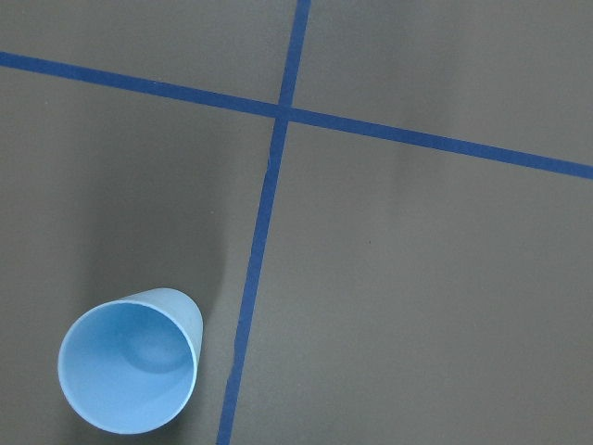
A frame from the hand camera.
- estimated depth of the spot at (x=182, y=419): 33cm
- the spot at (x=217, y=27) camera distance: 32cm
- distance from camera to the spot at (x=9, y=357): 32cm
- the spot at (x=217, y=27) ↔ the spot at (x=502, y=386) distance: 36cm
